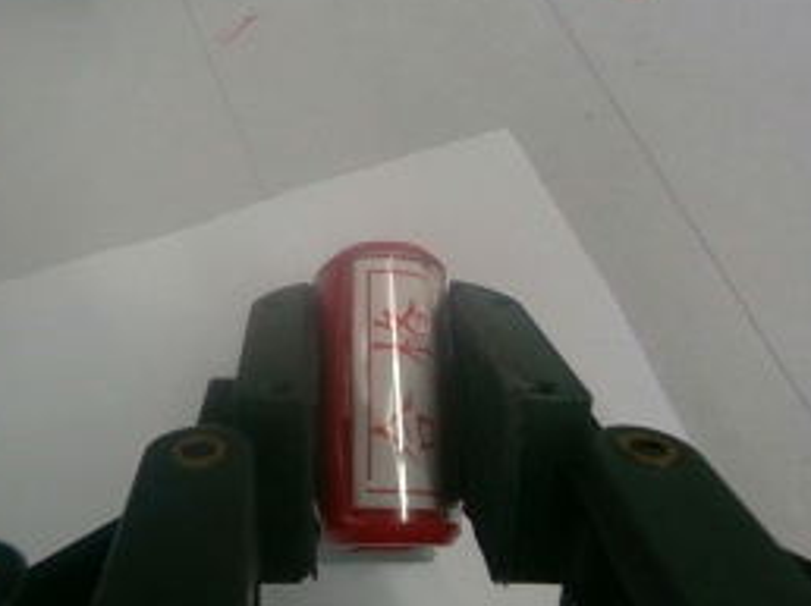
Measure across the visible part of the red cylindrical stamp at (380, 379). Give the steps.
Real size ≈ 4.3 cm
Edge pixels: (374, 242), (389, 547)
Size in the image = √((389 - 374)² + (547 - 242)²) = 305 px
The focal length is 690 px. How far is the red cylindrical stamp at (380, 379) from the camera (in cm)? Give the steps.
Depth = focal length × real size / size in the image = 690 × 4.3 / 305 = 9.7 cm
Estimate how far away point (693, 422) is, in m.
0.142
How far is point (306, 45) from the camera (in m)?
0.173
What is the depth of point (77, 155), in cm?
15.7
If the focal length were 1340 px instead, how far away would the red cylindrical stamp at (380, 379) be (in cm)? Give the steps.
Depth = focal length × real size / size in the image = 1340 × 4.3 / 305 = 18.9 cm
